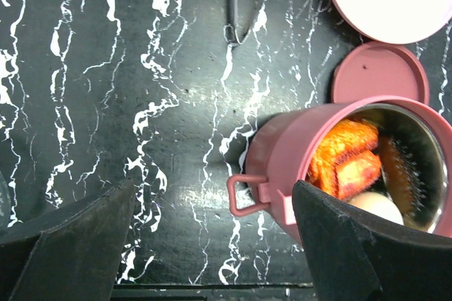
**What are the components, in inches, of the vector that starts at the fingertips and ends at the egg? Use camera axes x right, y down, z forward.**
5.4, 1.0, 3.3

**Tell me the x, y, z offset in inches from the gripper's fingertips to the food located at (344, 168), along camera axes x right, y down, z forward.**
4.5, -0.2, 3.4

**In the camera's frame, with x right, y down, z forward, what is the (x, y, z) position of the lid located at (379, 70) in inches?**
8.7, -4.4, 14.4

